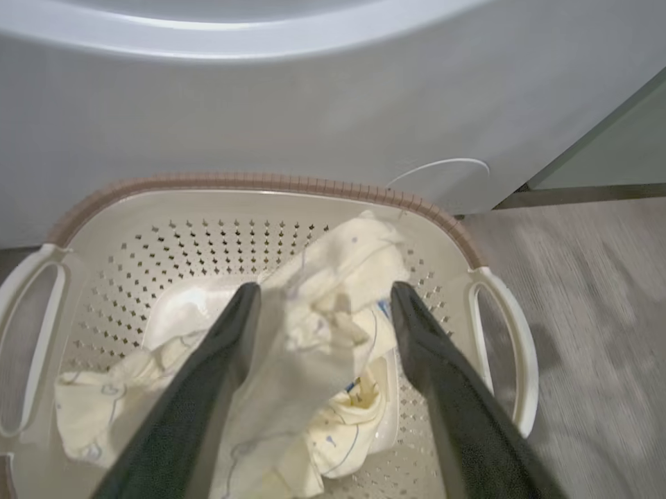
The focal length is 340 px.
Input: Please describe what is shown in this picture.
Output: Two dark gripper fingers are positioned over a perforated cream basket containing light-coloured patterned fabric, beside a smooth grey-white surface.
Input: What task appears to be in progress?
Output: The gripper appears to be handling laundry in a basket.
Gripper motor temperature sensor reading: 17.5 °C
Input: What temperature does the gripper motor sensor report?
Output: 17.5 °C
Input: How long would a straight line from the basket located at (260,182) to the surface at (168,326) be?
Output: 17.9 cm
Input: Assess if the basket located at (260,182) is at a larger distance from the camera than the surface at (481,182).
Output: nope
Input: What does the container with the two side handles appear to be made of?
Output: It appears to be made of plastic.
Input: From this vantage point, how far off is the surface at (361,407)?
Output: 26.4 cm
